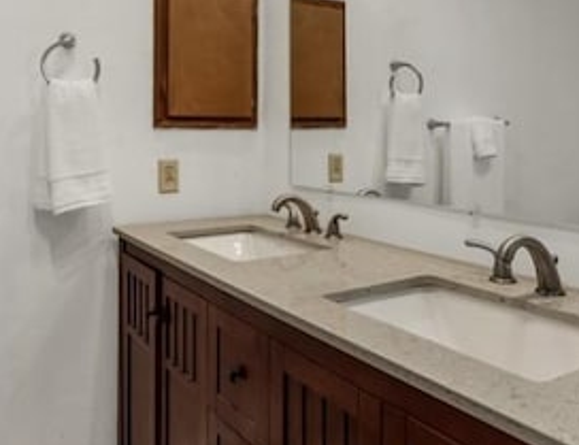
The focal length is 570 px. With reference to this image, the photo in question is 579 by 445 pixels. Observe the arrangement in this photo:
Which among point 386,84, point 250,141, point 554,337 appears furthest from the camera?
point 250,141

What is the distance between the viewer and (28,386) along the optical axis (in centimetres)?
167

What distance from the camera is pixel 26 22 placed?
60.4 inches

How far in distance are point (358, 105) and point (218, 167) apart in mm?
550

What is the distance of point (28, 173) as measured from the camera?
5.23ft

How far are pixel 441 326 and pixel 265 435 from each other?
46 cm

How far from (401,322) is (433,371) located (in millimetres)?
491

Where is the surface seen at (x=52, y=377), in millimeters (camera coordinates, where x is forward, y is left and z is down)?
(1712, 745, 479)

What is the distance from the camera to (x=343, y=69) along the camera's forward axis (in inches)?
70.3

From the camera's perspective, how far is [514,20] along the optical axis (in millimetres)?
1382

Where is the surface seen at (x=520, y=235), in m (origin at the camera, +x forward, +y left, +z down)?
(1.27, -0.44, 0.02)

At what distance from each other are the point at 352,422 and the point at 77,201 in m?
1.01

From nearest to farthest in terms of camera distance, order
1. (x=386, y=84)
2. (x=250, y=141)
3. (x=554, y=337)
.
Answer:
(x=554, y=337), (x=386, y=84), (x=250, y=141)

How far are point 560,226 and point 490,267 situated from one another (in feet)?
0.59

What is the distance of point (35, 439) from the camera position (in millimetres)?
1698

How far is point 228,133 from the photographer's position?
2035 millimetres

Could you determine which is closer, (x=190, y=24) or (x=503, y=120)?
(x=503, y=120)

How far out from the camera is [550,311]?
3.79ft

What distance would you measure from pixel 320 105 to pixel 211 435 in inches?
41.7

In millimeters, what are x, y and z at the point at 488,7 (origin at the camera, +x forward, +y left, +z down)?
(1423, -447, -511)

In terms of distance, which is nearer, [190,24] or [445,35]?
[445,35]

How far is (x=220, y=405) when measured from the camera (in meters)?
1.27

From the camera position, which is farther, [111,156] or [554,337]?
[111,156]
